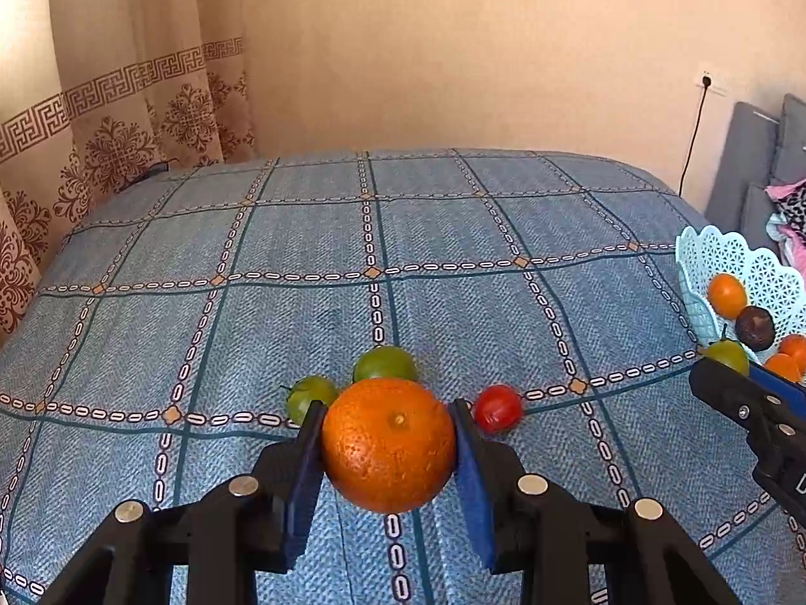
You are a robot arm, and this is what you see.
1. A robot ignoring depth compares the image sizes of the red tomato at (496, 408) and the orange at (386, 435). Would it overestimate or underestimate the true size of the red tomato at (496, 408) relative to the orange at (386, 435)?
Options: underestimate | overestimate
underestimate
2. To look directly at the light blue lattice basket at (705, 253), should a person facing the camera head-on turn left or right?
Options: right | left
left
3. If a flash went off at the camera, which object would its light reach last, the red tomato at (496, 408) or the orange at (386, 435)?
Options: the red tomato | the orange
the red tomato
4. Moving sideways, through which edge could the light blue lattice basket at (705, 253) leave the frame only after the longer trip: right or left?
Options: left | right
left
